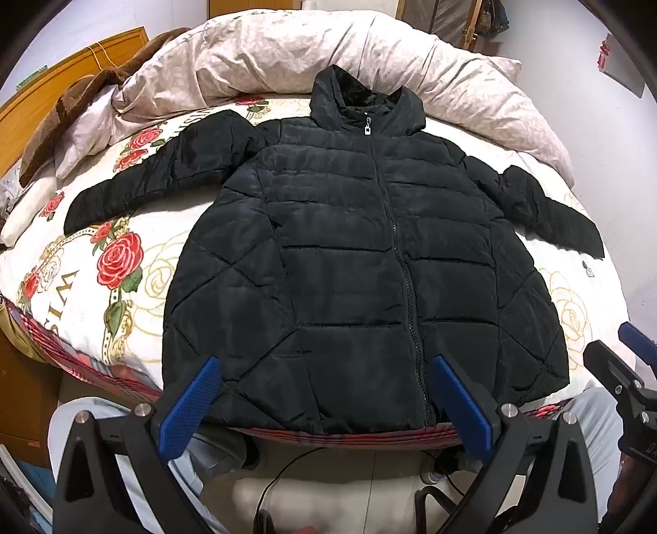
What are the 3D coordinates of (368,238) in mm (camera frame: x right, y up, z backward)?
(50, 50, -287)

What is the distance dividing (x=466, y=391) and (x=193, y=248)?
286mm

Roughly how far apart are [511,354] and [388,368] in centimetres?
15.7

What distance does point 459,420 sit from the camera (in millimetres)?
78

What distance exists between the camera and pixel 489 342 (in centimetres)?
23.4

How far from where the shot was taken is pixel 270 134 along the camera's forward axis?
39.3 cm

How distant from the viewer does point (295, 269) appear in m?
0.262

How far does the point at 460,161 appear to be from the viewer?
1.394 ft

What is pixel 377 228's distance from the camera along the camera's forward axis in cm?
29.7

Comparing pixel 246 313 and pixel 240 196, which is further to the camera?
pixel 240 196

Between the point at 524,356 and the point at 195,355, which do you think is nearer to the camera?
the point at 195,355

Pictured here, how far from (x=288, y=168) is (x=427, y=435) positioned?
1.329 ft

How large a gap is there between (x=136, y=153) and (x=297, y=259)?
543mm

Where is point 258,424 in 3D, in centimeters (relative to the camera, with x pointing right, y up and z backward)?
(-5.8, -12.2, -18.8)

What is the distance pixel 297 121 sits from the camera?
0.431m

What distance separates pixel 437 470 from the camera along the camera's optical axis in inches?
18.43

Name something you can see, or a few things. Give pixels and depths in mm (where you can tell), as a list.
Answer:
- brown blanket (70, 111)
- black quilted hooded jacket (353, 263): 270 mm
- wooden headboard (49, 90)
- cable (280, 473)

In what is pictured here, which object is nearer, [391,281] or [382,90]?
[391,281]
